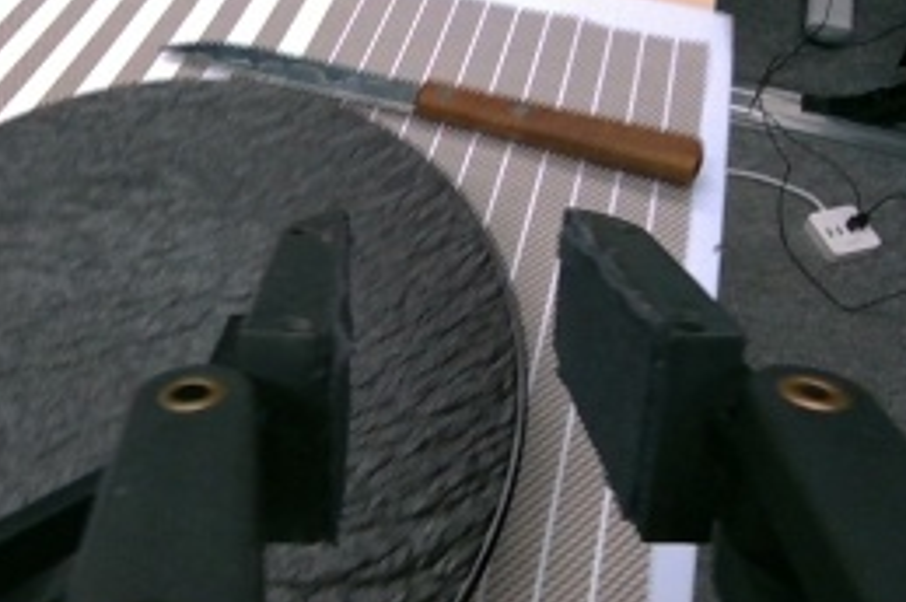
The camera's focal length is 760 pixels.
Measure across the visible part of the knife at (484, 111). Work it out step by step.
Physical size ≈ 19.3 cm
Edge pixels: (204, 42), (700, 164)
Size in pixels = √((700 - 204)² + (164 - 42)²) = 511 px
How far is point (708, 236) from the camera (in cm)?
24.5
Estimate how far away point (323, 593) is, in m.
0.168
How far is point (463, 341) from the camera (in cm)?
20.0
